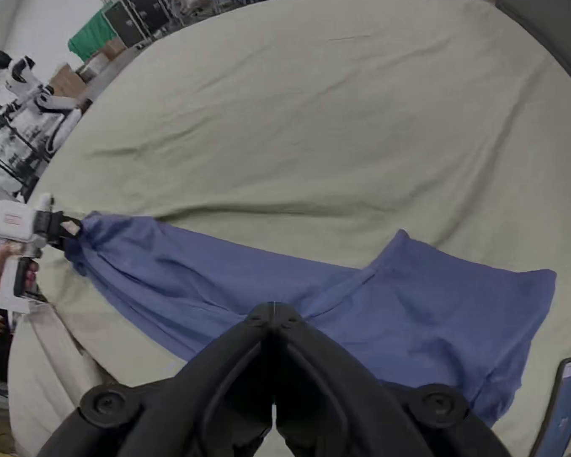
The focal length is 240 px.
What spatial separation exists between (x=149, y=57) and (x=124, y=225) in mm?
1191

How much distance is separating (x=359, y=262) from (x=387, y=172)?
4.56 inches

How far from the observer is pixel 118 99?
71.5 cm

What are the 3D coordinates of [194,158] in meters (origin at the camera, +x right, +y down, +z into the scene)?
(-0.154, -0.117, 0.373)

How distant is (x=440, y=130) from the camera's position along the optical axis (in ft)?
0.89

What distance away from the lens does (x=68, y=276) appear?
0.35 metres

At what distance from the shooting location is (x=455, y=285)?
0.636 feet

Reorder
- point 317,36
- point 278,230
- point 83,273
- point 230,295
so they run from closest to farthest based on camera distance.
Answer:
point 230,295 < point 278,230 < point 83,273 < point 317,36

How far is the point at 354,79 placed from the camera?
35.7 centimetres

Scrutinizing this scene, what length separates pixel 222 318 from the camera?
0.23m

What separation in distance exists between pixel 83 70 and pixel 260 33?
25.111 feet

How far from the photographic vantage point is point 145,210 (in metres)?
0.35

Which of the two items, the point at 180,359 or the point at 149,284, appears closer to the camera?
the point at 180,359

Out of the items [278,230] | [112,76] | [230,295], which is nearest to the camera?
[230,295]

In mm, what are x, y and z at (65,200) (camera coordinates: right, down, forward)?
(-620, -63, 485)

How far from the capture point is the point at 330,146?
30.7 cm

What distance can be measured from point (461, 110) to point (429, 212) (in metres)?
0.20

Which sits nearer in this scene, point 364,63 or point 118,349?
point 118,349

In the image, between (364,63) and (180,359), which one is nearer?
(180,359)

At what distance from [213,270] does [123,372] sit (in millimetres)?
213

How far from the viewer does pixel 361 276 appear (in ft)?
0.74

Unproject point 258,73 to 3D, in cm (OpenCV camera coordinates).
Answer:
(-5.6, -33.8, 44.8)

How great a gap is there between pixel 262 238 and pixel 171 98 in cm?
50.6
